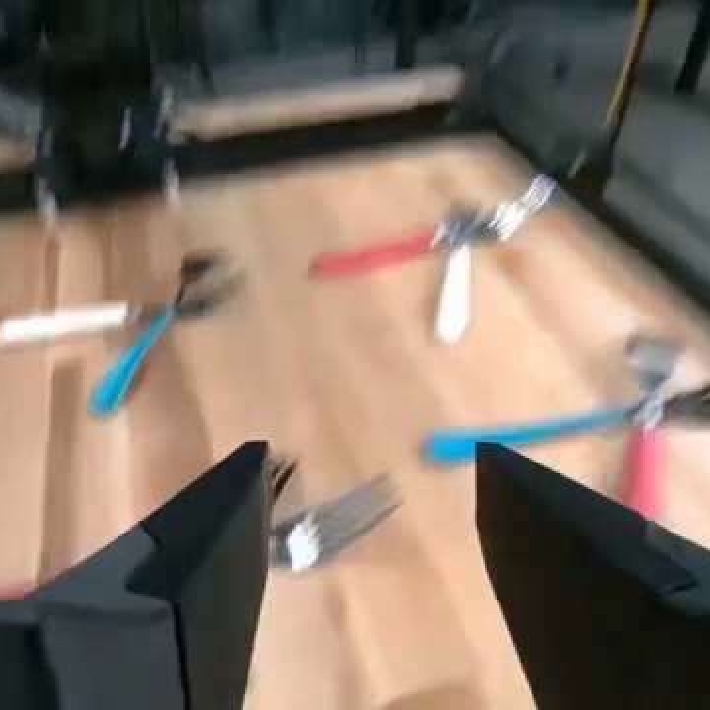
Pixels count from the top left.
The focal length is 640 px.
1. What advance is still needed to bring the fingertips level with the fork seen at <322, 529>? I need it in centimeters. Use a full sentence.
Only counting the approach direction, the fork seen at <322, 529> is forward of the fingertip plane by 15.9 centimetres.
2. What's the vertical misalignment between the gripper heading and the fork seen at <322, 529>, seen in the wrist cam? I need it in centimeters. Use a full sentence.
On the wrist cam picture, the fork seen at <322, 529> is away from where the fingers aim, vertically, by 12.8 centimetres down.
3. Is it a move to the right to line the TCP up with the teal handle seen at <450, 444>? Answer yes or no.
Yes
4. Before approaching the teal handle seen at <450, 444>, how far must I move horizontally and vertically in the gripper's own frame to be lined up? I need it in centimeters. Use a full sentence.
In the tool frame, pointing the fingers straight at the teal handle seen at <450, 444> calls for a shift of 5.9 centimetres to the right and 10.6 centimetres down.
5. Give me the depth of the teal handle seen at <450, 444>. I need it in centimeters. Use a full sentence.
From the lens, the teal handle seen at <450, 444> is about 33.7 centimetres away.
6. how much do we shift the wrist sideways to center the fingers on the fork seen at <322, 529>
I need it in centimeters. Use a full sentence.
Centering the tool tip on the fork seen at <322, 529> calls for a sideways translation of 0.9 centimetres to the left.
